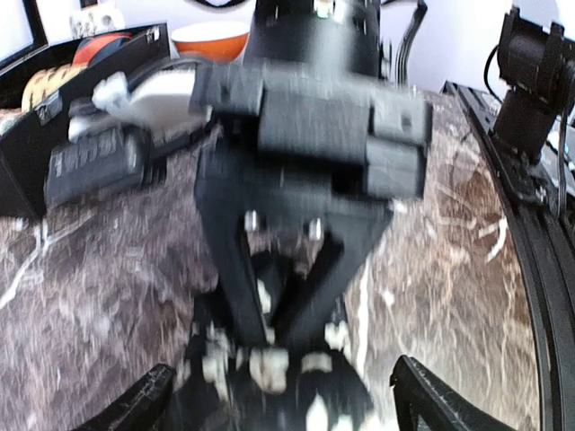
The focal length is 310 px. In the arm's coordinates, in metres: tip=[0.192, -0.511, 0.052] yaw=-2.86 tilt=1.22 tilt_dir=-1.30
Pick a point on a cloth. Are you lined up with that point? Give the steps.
Cloth: at (269, 370)
Going straight down, the gripper lands at: (282, 403)
Error right in the image ≈ -0.005 m
Error up in the image ≈ 0.010 m
Image right, in the arm's axes = (cos(yaw), sin(yaw)) = (cos(-2.86), sin(-2.86)) = (-0.961, -0.278)
Image up, in the arm's axes = (-sin(yaw), cos(yaw)) = (0.278, -0.961)
Move = error right × image right + error up × image up = -0.005 × (-0.961, -0.278) + 0.010 × (0.278, -0.961) = (0.008, -0.008) m
Goal = tip + move = (0.192, -0.511) + (0.008, -0.008) = (0.200, -0.519) m
Length of the move = √(0.008² + (-0.008)²) = 0.011 m
Lined up (within 0.02 m)? 0.011 < 0.02, so yes
